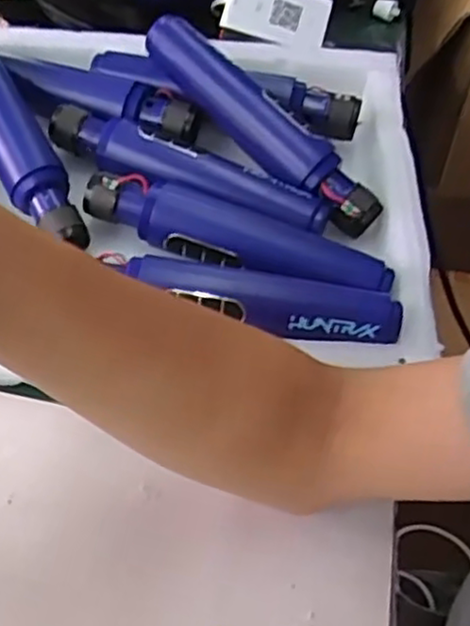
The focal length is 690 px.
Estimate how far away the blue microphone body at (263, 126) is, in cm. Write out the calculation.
Opposite edges: (149, 31), (373, 223)
Physical span ~ 18.8 cm
Apparent span = sqrt((373 - 149)**2 + (223 - 31)**2) = 295 px
Distance from the camera = focal length * physical span / apparent span = 690 * 18.8 / 295 = 44.0 cm
